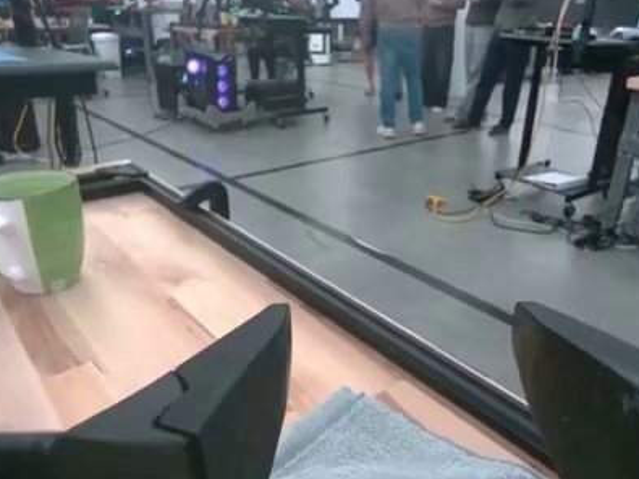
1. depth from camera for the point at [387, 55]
4.22 metres.
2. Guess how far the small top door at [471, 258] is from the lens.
No small top door in this image.
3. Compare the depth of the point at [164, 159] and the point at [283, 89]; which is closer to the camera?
The point at [164, 159].
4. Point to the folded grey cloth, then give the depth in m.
[398, 463], 0.31 metres
